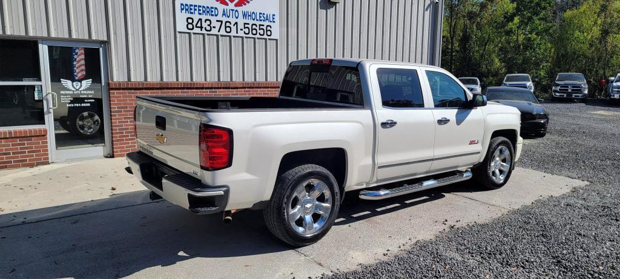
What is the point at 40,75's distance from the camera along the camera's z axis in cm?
755

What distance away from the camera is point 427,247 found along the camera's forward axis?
14.6 ft

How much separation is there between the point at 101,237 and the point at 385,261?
9.54 ft

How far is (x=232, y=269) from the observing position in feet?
12.9

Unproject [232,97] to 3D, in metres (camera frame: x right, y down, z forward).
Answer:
(-1.02, -0.55, 5.89)

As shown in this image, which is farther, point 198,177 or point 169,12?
point 169,12

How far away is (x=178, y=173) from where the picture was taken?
4.14 m

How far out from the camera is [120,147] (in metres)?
8.46

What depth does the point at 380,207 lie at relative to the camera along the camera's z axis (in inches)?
227

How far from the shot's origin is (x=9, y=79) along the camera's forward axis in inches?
289

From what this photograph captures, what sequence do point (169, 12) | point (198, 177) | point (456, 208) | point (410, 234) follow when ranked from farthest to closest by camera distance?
point (169, 12) > point (456, 208) > point (410, 234) > point (198, 177)

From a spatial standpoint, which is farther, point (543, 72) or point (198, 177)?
point (543, 72)

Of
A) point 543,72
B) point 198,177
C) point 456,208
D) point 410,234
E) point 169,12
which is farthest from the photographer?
point 543,72

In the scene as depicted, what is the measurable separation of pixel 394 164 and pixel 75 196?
4.26m

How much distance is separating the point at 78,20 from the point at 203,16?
2304 millimetres

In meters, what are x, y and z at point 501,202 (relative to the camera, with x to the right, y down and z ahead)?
(2.65, 0.87, 6.14)

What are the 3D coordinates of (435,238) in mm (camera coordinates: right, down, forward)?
(1331, 1046, 4715)

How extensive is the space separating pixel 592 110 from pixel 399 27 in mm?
15886

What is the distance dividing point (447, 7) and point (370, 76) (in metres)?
39.3

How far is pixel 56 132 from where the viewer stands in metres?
7.82

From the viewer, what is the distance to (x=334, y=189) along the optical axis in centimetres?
451

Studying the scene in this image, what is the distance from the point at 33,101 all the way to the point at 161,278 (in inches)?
217

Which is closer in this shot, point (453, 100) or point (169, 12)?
point (453, 100)
